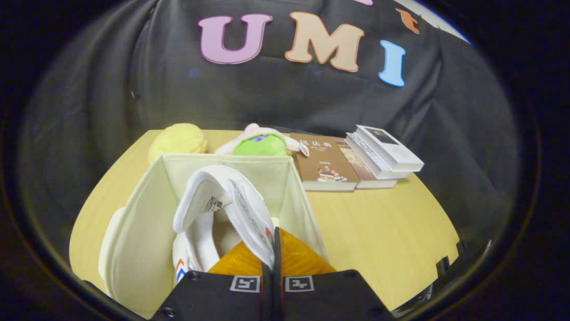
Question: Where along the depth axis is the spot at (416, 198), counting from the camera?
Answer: Around 437 millimetres.

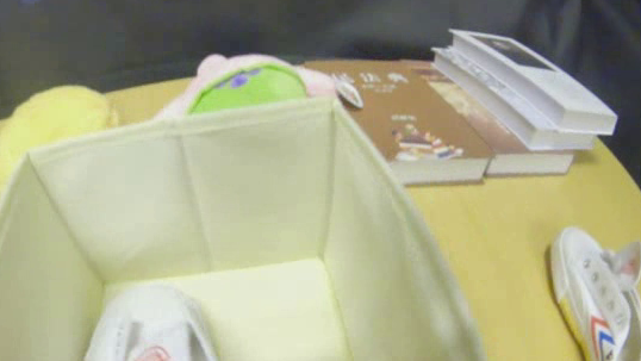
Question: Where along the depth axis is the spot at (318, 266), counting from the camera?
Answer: Around 303 millimetres.

